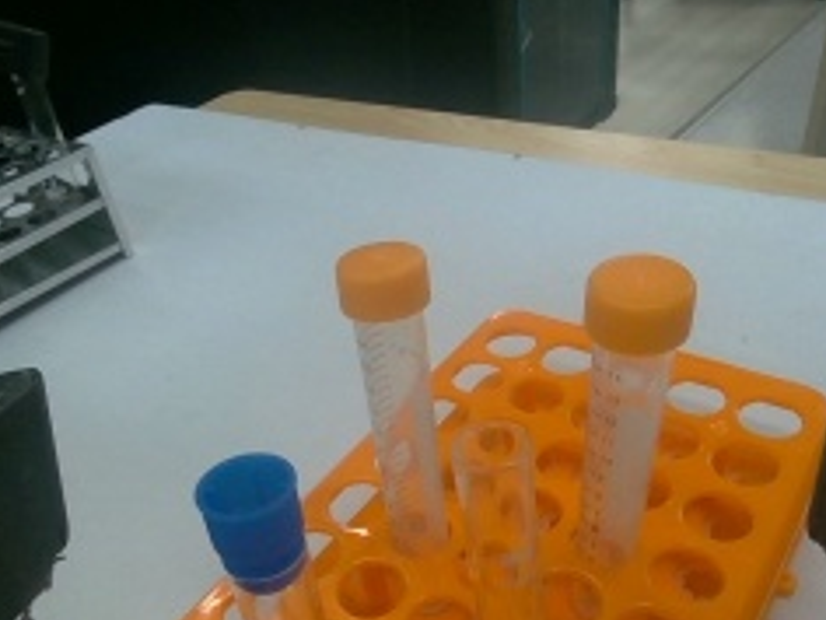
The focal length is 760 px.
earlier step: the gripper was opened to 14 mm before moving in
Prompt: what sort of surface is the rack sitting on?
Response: it's on a table with a pale, whitish top and a light wood edge.

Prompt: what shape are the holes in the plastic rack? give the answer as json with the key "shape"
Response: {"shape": "round"}

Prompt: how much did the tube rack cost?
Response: i can't tell what it cost from a photo.

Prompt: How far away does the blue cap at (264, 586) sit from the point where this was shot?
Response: approx. 12.5 cm

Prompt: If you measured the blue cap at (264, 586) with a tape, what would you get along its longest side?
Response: approx. 2.3 cm

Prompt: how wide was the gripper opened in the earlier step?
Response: 14 mm

